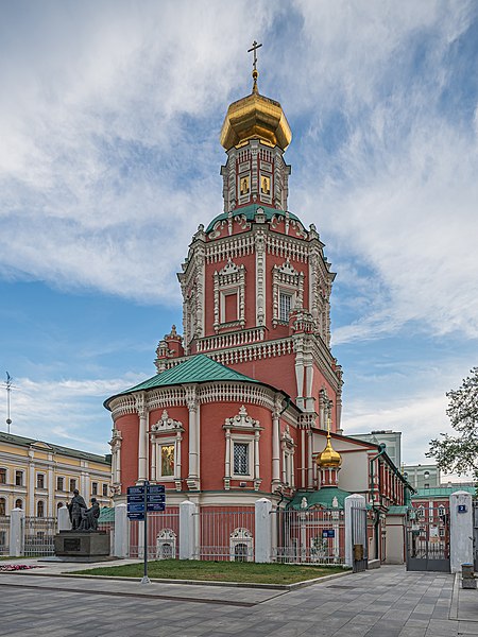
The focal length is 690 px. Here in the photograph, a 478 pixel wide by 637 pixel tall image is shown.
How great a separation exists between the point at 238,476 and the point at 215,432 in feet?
6.69

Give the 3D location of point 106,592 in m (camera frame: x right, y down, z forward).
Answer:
(-2.98, 6.19, 15.58)

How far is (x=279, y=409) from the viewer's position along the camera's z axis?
3156cm

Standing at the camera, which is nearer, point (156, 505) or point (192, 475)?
point (156, 505)

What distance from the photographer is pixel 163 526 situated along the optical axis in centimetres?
2800

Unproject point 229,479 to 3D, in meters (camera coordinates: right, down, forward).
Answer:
(-0.37, 6.59, 28.33)

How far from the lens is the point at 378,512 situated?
35.2 meters

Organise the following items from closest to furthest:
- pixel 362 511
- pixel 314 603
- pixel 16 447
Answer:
1. pixel 314 603
2. pixel 362 511
3. pixel 16 447

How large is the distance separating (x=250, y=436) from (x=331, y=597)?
14.4m

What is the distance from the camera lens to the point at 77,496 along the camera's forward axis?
25297mm

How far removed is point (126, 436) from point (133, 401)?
1.61 m

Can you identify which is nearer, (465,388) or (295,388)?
(465,388)

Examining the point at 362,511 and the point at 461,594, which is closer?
the point at 461,594

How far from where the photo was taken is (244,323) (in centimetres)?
3706

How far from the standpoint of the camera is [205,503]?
28.5 meters

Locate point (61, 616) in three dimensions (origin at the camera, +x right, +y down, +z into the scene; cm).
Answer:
(-312, 522, 1212)

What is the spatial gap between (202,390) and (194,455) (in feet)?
9.14

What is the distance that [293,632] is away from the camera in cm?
1077

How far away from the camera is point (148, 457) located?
30.0 m

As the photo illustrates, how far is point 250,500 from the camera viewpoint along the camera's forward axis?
28.5m

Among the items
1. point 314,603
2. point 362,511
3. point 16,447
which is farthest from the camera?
point 16,447

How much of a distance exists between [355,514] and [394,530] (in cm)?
1651

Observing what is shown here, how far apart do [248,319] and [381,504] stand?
12.4 m
